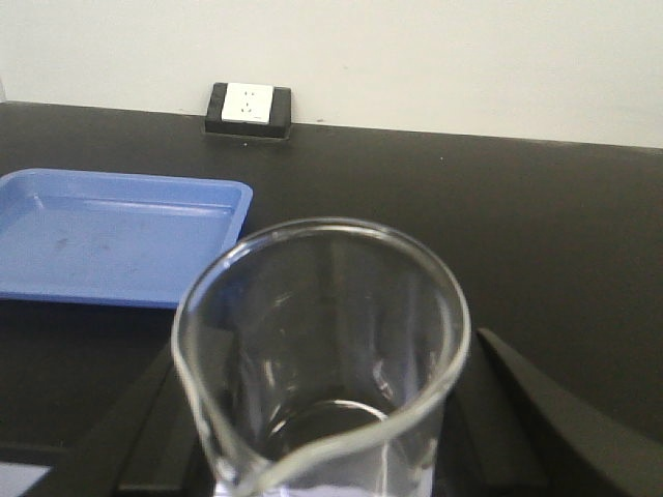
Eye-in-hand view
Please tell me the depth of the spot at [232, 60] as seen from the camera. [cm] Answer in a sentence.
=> In this image, the depth of the spot at [232, 60] is roughly 96.3 centimeters.
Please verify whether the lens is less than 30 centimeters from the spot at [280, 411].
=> yes
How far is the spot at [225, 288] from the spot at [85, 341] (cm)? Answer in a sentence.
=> The direct distance between the spot at [225, 288] and the spot at [85, 341] works out to 43.2 centimeters.
